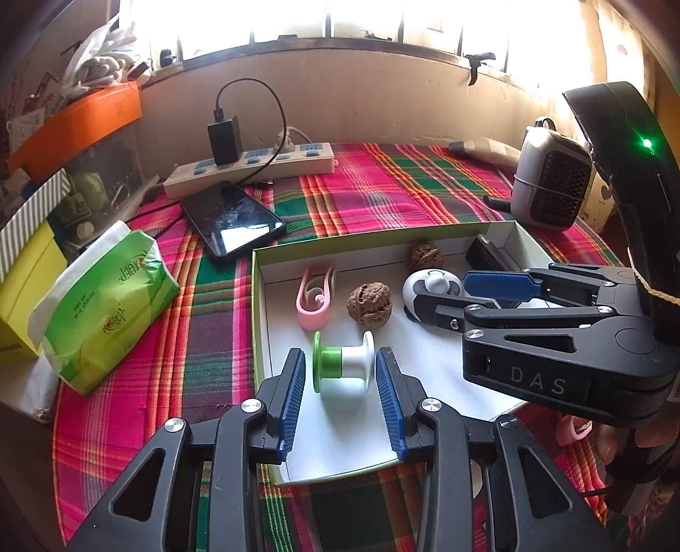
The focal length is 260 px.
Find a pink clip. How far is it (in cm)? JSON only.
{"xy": [315, 294], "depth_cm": 17.5}
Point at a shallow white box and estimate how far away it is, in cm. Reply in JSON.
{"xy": [341, 435], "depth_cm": 12.6}
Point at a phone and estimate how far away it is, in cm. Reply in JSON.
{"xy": [230, 221], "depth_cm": 24.4}
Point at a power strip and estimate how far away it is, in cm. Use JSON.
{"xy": [190, 179], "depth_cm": 30.1}
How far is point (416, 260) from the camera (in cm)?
18.9
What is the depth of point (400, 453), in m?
0.066
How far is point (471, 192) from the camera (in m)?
0.324
